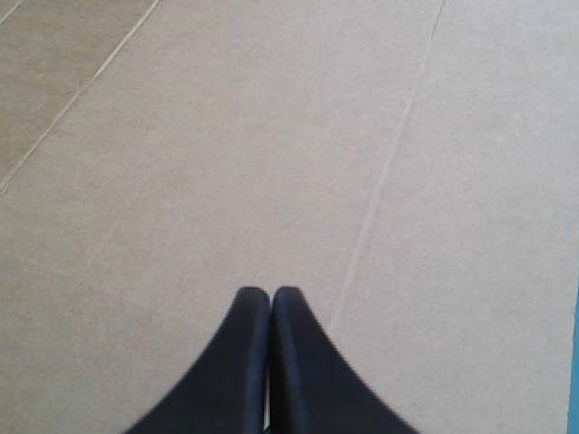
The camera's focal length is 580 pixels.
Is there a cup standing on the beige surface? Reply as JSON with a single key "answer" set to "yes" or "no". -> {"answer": "no"}
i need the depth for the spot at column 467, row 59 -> 36.4 centimetres from the camera.
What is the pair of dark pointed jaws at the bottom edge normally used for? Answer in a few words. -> gripping and picking up objects
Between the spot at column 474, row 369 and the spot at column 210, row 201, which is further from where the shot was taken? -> The spot at column 210, row 201 is farther.
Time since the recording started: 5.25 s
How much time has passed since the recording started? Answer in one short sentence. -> 5.25 s have passed since the recording started.
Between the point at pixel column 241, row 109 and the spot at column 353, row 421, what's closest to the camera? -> The spot at column 353, row 421, it seems.
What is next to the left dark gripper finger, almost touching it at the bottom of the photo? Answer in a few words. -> the right dark gripper finger
